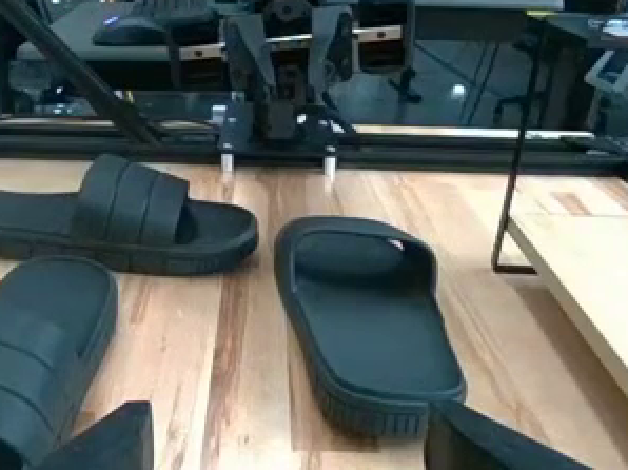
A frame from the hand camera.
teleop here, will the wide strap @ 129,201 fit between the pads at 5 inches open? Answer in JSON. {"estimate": true}
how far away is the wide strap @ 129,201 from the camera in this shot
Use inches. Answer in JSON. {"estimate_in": 19.4}
